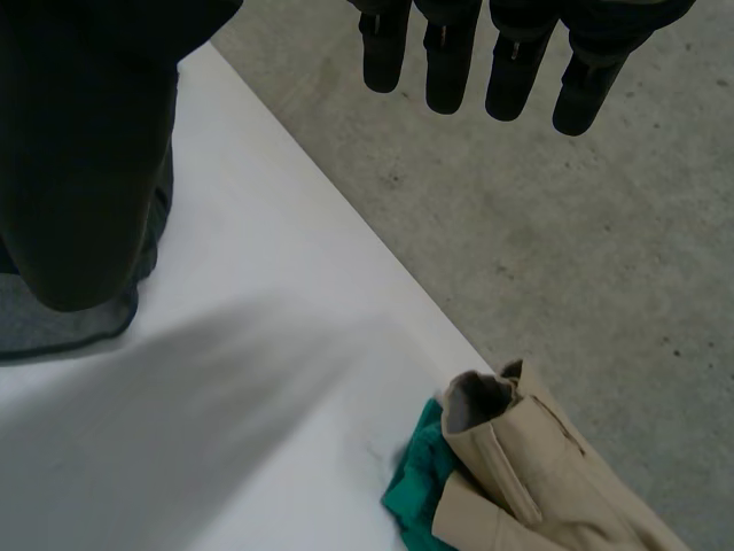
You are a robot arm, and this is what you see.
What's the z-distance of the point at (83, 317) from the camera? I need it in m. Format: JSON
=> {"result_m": 0.210}
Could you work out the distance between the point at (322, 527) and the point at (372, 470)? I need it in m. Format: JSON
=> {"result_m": 0.068}
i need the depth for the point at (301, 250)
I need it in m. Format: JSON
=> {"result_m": 0.447}
